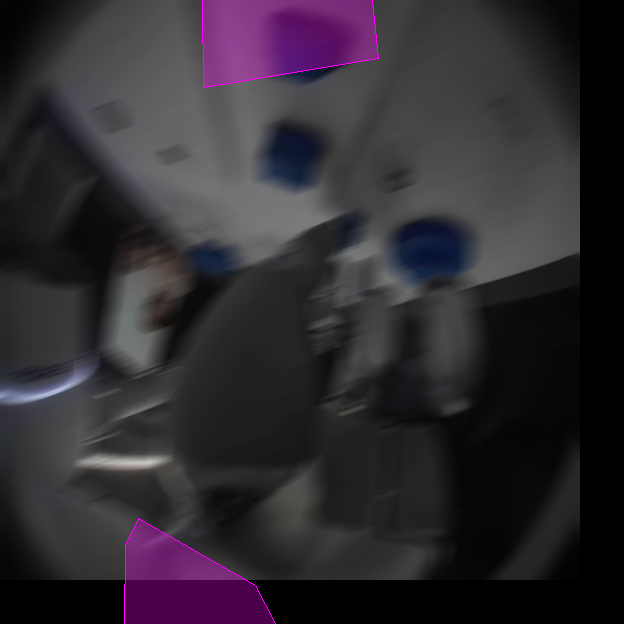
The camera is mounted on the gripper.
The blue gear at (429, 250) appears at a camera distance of 91 mm.
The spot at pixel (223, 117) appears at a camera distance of 70 mm.
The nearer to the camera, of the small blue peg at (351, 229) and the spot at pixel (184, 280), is the small blue peg at (351, 229).
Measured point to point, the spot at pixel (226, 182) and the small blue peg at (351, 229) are 89 mm apart.
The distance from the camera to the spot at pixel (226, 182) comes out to 108 mm.
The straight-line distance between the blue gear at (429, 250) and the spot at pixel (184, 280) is 1488 mm.
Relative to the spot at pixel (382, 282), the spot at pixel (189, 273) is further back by 1091 mm.
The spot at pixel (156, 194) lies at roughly 154 mm from the camera.
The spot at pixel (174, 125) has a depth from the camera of 68 mm.
